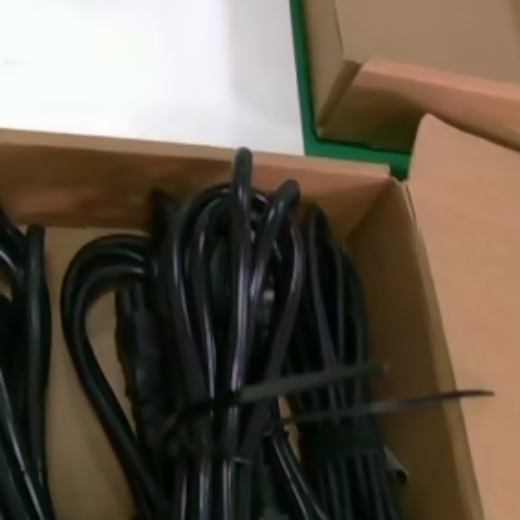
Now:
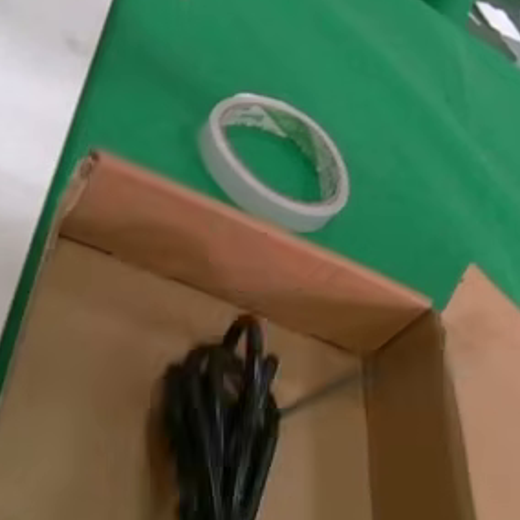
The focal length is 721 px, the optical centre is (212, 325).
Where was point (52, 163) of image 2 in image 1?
out of view
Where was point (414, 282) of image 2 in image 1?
out of view
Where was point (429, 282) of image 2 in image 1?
out of view
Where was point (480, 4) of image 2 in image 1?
out of view
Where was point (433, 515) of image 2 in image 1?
out of view
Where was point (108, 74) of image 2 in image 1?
out of view
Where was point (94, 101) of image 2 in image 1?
out of view
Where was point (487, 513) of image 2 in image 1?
out of view
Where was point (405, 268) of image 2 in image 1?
out of view
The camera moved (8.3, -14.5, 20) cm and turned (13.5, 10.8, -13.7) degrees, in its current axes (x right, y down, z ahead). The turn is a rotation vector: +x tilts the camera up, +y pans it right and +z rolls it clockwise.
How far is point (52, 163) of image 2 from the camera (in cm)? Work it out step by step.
Match in image 1: out of view, so can't triangulate
Depth ~ 33.3 cm
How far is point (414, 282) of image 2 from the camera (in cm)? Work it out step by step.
Match in image 1: out of view, so can't triangulate
Depth ~ 43.1 cm
